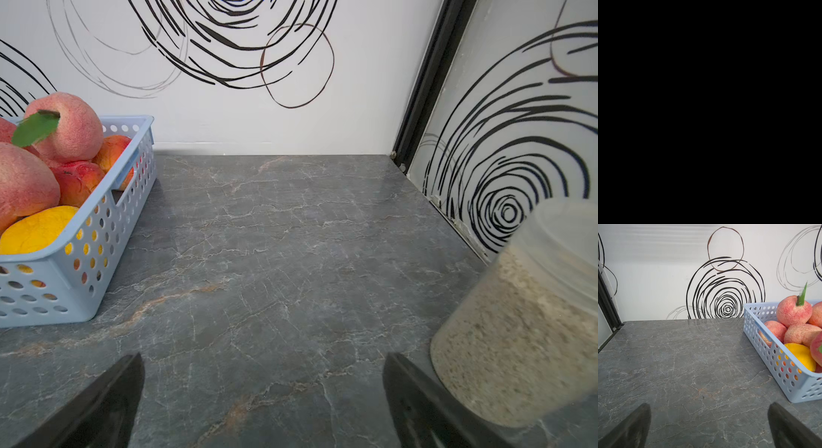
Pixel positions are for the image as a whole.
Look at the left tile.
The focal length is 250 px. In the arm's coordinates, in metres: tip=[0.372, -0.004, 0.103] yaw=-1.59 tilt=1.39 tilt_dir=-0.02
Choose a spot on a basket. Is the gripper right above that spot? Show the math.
Basket: pixel (9, 295)
Spot straight below the gripper: (267, 446)
Error right in the picture ≈ -0.180 m
Error up in the picture ≈ 0.066 m
Picture right, in the arm's axes = (cos(yaw), sin(yaw)) = (cos(-1.59), sin(-1.59)) = (-0.019, -1.000)
Picture up, in the arm's axes = (-sin(yaw), cos(yaw)) = (1.000, -0.019)
Move = error right × picture right + error up × picture up = -0.180 × (-0.019, -1.000) + 0.066 × (1.000, -0.019) = (0.069, 0.179) m
Target = tip + move = (0.372, -0.004) + (0.069, 0.179) = (0.441, 0.175) m
Distance to move = √(0.069² + 0.179²) = 0.192 m
Lined up (within 0.02 m)? 0.192 ≥ 0.02, so no
